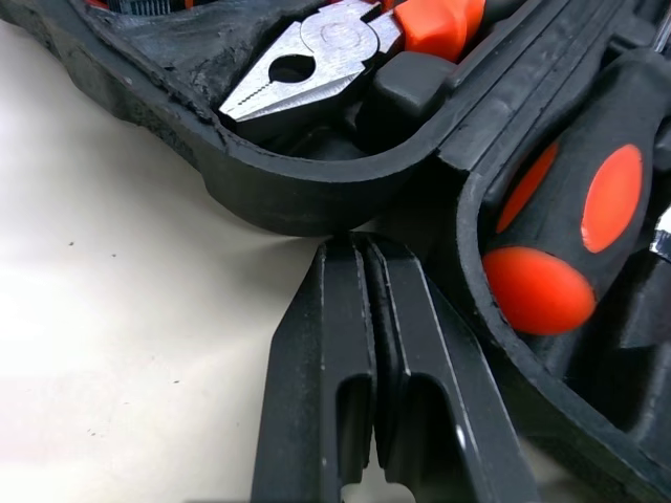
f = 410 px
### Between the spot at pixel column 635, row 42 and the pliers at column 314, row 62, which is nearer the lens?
the pliers at column 314, row 62

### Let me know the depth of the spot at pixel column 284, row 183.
about 7.3cm

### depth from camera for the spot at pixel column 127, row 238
about 9.3cm

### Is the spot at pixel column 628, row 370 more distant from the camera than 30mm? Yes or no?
yes

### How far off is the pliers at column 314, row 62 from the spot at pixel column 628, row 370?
about 8.8cm

